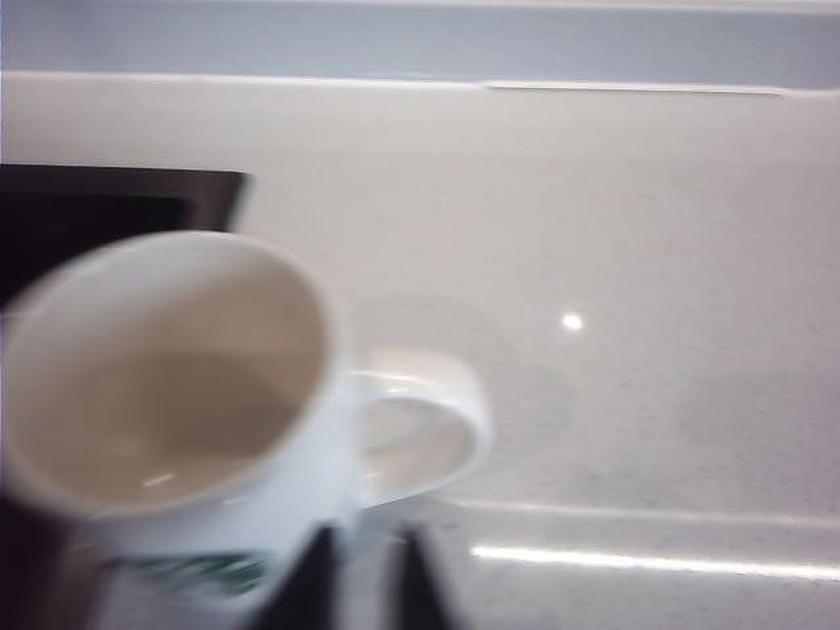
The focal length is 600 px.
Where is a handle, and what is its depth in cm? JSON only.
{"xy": [415, 453], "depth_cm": 22.2}
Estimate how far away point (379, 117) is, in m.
0.376
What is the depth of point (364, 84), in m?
0.398
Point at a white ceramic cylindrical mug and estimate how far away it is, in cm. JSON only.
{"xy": [234, 337], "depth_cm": 18.6}
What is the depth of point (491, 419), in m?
0.236
